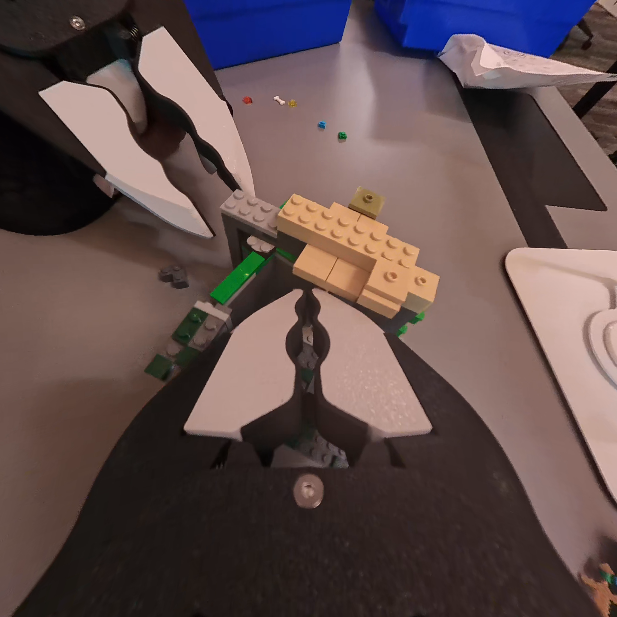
Prompt: Camera-to-spot at pixel 58,469 range in centimetres?
Response: 14.3

Prompt: For this image, determine the depth of the spot at pixel 610,60. (in centimetres)
Response: 258.6

Prompt: which of the spot at pixel 194,610 and the spot at pixel 579,422 does the camera see from farther away
Response: spot at pixel 579,422

